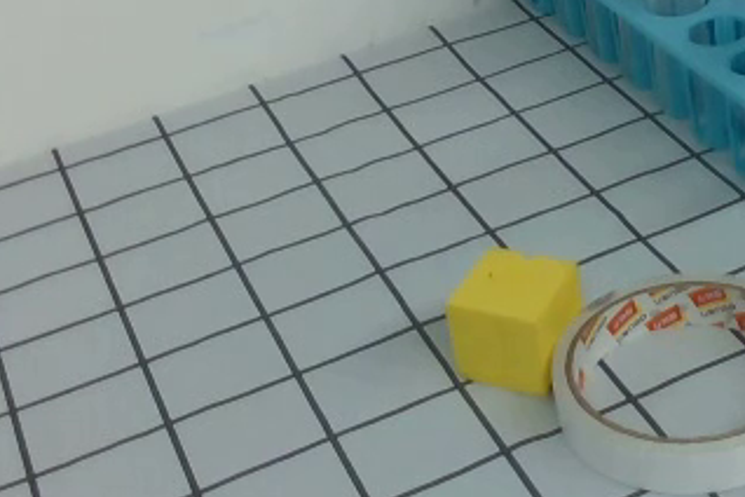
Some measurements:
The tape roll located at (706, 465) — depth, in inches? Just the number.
17.5
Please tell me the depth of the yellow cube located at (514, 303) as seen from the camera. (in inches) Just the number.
18.9
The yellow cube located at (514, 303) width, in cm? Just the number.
4.0
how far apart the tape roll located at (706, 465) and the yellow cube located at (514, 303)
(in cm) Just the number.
8.7
